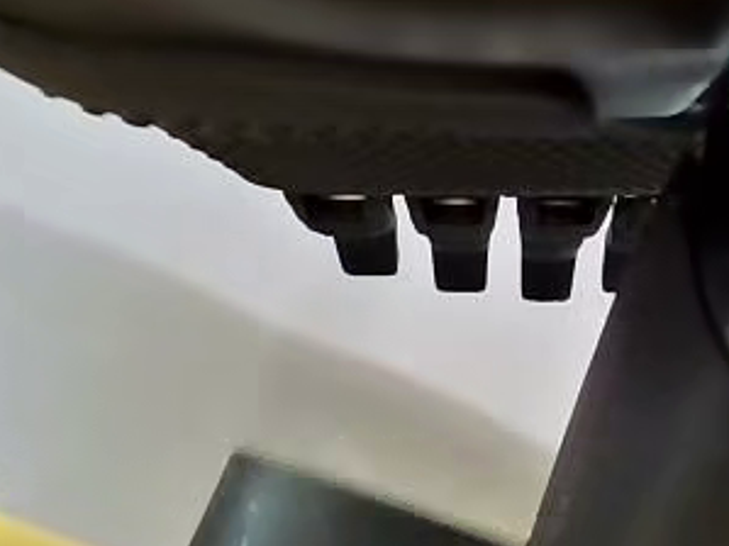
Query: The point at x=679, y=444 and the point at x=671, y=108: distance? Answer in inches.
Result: 1.1 inches
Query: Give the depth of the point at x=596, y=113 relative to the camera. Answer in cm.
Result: 6.1 centimetres
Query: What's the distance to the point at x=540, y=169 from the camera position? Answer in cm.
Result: 7.7 centimetres
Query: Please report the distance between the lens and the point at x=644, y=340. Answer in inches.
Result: 2.3 inches
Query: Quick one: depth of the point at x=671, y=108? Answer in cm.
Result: 5.8 centimetres
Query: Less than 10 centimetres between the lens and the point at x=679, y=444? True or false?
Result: true
